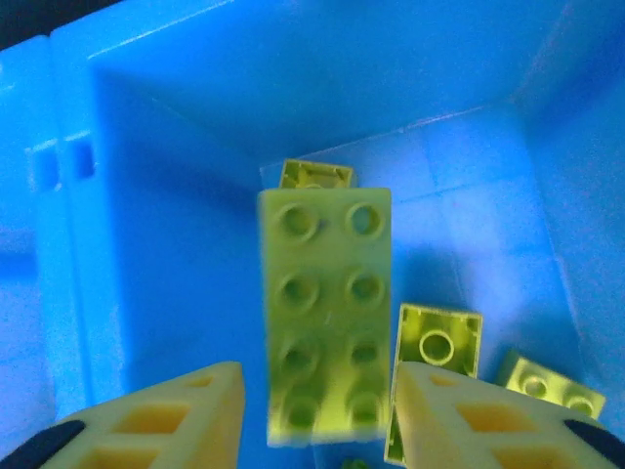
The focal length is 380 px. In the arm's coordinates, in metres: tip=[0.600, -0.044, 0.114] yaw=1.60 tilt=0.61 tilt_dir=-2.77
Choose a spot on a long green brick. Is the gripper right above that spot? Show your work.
Long green brick: at (322, 293)
Spot straight below the gripper: (319, 380)
Gap right in the picture ≈ 0.003 m
Gap up in the picture ≈ 0.021 m
Picture right, in the arm's axes = (cos(yaw), sin(yaw)) = (cos(1.60), sin(1.60)) = (-0.029, 1.000)
Picture up, in the arm's axes = (-sin(yaw), cos(yaw)) = (-1.000, -0.029)
Move = gap right × picture right + gap up × picture up = 0.003 × (-0.029, 1.000) + 0.021 × (-1.000, -0.029) = (-0.021, 0.002) m
New position = tip + move = (0.600, -0.044) + (-0.021, 0.002) = (0.579, -0.042) m
Distance to move = √((-0.021)² + 0.002²) = 0.021 m
Lined up (within 0.02 m)? 0.021 ≥ 0.02, so no
